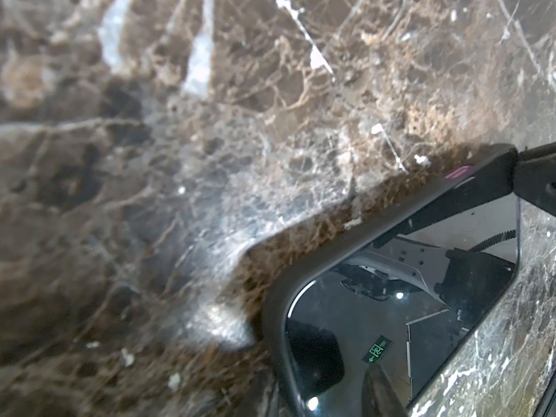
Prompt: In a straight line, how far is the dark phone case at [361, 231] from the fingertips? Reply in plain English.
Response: The dark phone case at [361, 231] lies roughly 0.045 meters from the fingertips.

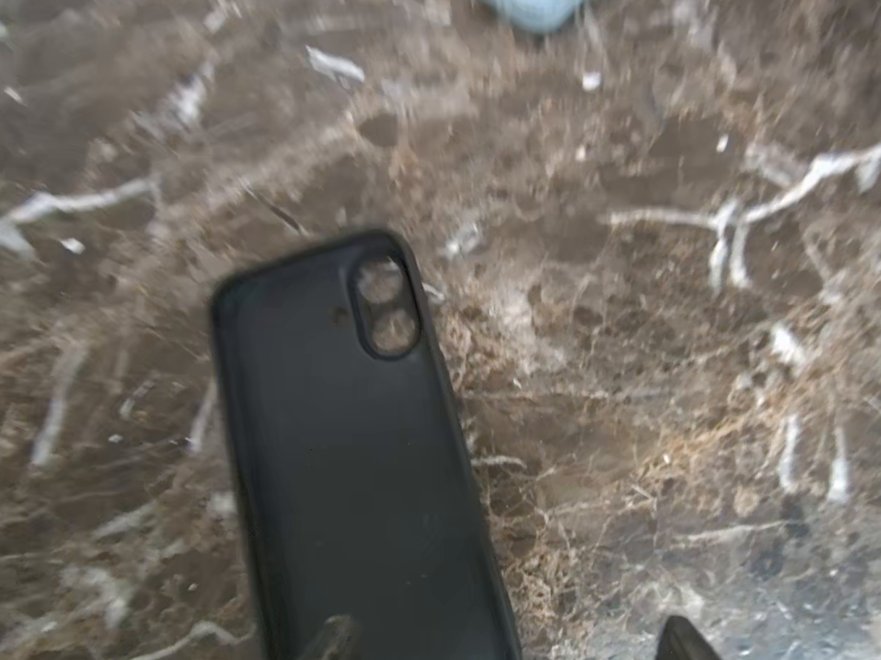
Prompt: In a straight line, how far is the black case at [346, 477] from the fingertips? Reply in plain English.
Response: The black case lies roughly 0.087 meters from the fingertips.

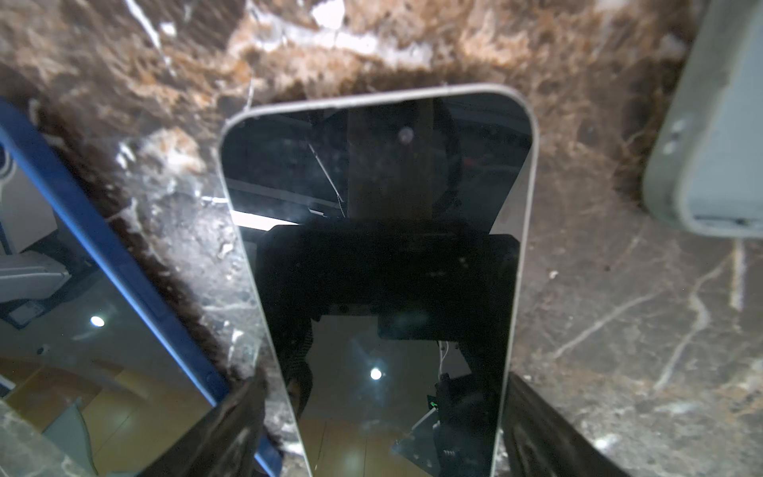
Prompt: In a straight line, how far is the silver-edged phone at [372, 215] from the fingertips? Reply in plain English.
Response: The silver-edged phone at [372, 215] lies roughly 0.060 meters from the fingertips.

